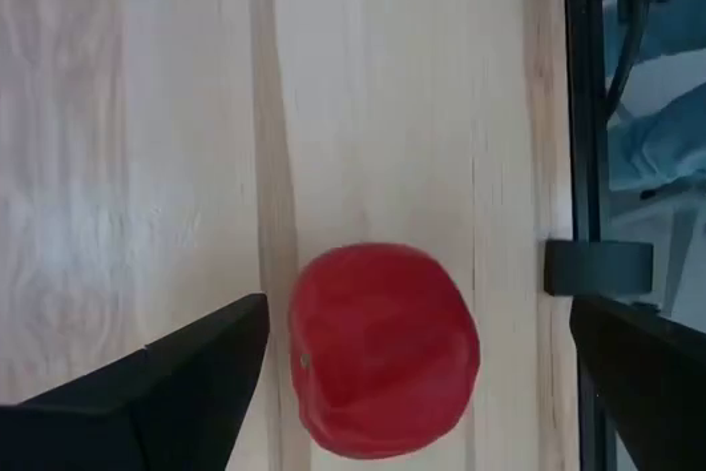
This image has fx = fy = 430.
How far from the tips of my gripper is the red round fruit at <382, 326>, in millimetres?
17 millimetres
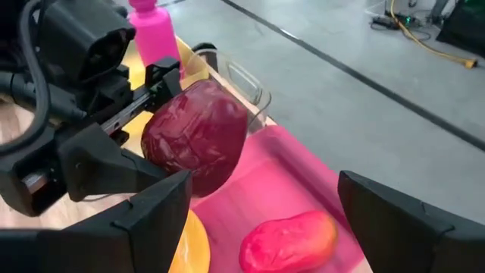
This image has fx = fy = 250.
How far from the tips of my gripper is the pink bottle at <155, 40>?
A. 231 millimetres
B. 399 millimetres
B
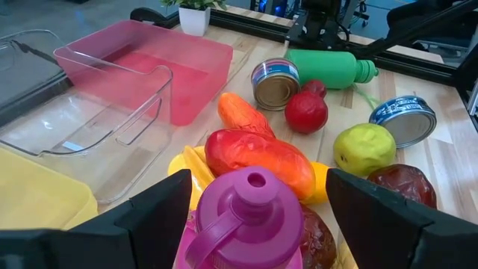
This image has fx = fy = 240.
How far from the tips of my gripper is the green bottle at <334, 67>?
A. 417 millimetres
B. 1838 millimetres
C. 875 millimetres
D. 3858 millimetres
A
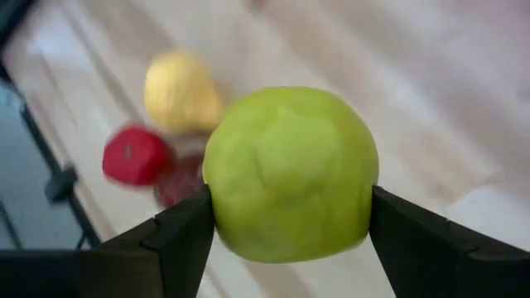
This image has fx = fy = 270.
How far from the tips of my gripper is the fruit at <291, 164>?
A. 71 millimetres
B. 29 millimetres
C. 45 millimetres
B
